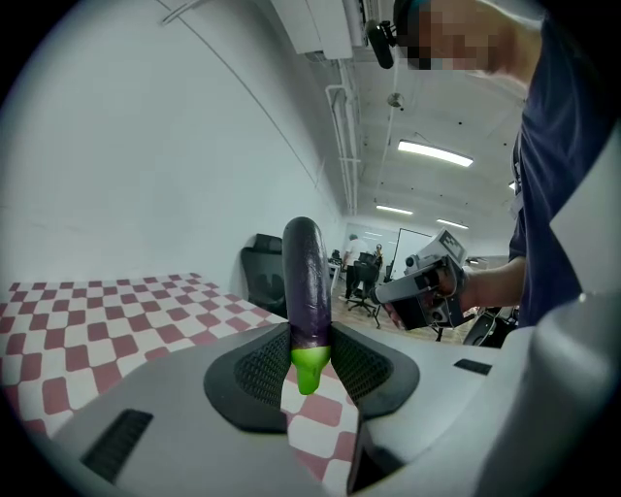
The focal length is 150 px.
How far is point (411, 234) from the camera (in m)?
2.186
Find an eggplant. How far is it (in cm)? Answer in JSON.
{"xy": [305, 282], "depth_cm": 9.1}
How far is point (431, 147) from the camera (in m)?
1.441
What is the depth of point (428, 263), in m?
0.190
